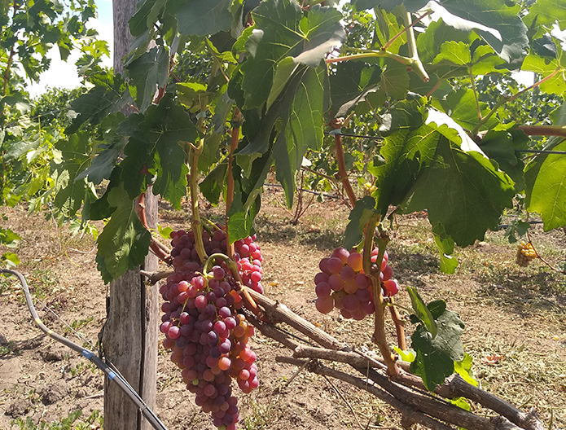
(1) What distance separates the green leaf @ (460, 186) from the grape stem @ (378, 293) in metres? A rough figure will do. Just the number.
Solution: 0.18
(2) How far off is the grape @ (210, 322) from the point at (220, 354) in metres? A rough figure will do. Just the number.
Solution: 0.05
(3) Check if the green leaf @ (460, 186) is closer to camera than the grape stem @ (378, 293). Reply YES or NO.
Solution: YES
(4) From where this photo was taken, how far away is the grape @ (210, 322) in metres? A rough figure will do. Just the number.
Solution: 0.84
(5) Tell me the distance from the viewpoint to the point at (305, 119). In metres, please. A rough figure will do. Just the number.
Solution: 0.52
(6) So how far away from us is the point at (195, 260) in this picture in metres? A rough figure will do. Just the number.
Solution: 0.93
